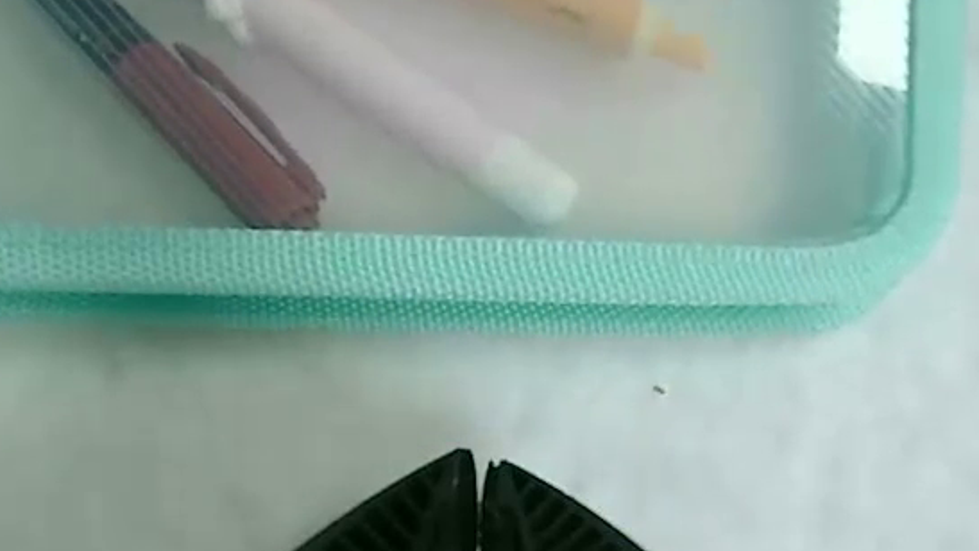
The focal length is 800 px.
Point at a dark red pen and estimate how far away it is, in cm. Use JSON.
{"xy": [190, 101], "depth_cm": 14.7}
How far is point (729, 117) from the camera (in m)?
0.159
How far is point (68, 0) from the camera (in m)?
0.148
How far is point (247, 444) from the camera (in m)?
0.154
